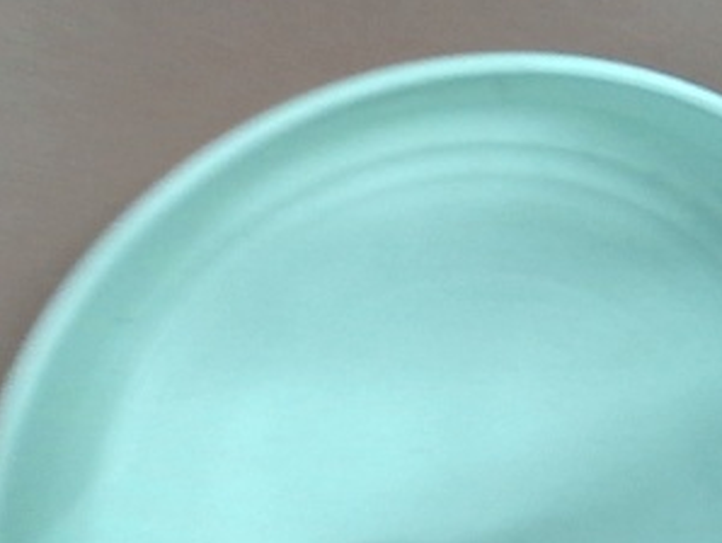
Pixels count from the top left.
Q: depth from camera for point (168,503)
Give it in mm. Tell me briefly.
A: The depth of point (168,503) is 185 mm.
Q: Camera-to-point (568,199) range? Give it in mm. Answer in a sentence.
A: In this image, the depth of point (568,199) is roughly 188 mm.
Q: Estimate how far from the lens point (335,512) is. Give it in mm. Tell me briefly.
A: The camera sees point (335,512) at a depth of 190 mm.
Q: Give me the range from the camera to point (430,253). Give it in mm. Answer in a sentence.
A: From the viewpoint of this photo, point (430,253) is 188 mm away.
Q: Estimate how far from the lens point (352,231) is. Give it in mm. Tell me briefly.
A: Measured from the camera, point (352,231) is 184 mm away.
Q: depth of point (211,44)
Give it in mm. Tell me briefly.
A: The depth at point (211,44) is 186 mm.
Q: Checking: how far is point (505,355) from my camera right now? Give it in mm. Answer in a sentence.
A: In this image, the depth of point (505,355) is roughly 193 mm.
